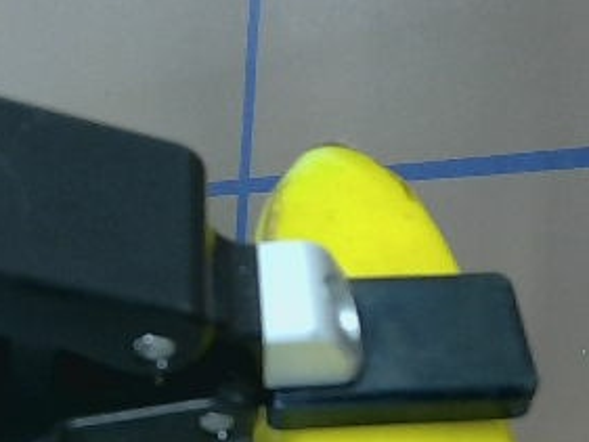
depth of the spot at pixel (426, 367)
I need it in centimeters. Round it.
14 cm

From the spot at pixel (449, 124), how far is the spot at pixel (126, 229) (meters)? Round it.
0.43 m

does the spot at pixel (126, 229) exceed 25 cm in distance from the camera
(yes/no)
no

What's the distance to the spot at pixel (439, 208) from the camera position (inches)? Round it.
21 in

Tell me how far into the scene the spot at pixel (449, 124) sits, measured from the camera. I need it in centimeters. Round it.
53 cm

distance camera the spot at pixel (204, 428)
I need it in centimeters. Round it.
14 cm

